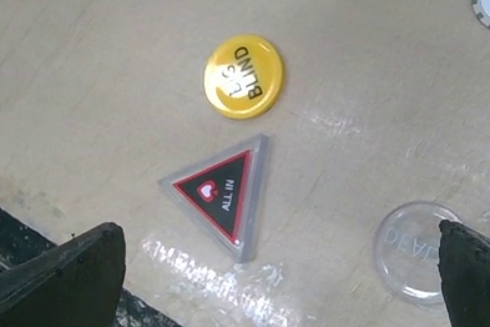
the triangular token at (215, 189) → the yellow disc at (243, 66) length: 3 inches
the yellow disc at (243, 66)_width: 2 inches
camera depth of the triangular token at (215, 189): 12 inches
